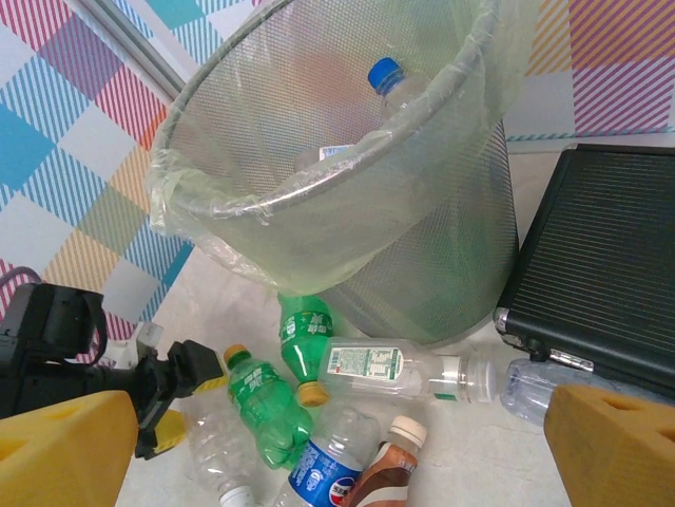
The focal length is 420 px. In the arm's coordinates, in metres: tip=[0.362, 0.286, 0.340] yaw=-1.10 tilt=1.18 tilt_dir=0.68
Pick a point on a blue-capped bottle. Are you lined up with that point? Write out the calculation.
Blue-capped bottle: at (390, 79)
Where the gripper would land if lowered straight down: below the image
Gap right in the image ≈ -0.001 m
Gap up in the image ≈ 0.342 m
Image right, in the arm's axes = (cos(yaw), sin(yaw)) = (cos(-1.10), sin(-1.10)) = (0.454, -0.891)
Image up, in the arm's axes = (-sin(yaw), cos(yaw)) = (0.891, 0.454)
Move = gap right × image right + gap up × image up = -0.001 × (0.454, -0.891) + 0.342 × (0.891, 0.454) = (0.304, 0.156) m
Target = tip + move = (0.362, 0.286) + (0.304, 0.156) = (0.666, 0.442) m
Distance to move = √(0.304² + 0.156²) = 0.342 m
Lined up (within 0.02 m)? 0.342 ≥ 0.02, so no
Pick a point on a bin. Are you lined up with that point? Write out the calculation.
Bin: at (422, 264)
Where the gripper would land if lowered straight down: below the image
Gap right in the image ≈ -0.009 m
Gap up in the image ≈ 0.152 m
Image right, in the arm's axes = (cos(yaw), sin(yaw)) = (cos(-1.10), sin(-1.10)) = (0.454, -0.891)
Image up, in the arm's axes = (-sin(yaw), cos(yaw)) = (0.891, 0.454)
Move = gap right × image right + gap up × image up = -0.009 × (0.454, -0.891) + 0.152 × (0.891, 0.454) = (0.131, 0.077) m
Target = tip + move = (0.362, 0.286) + (0.131, 0.077) = (0.493, 0.363) m
Distance to move = √(0.131² + 0.077²) = 0.152 m
Lined up (within 0.02 m)? 0.152 ≥ 0.02, so no
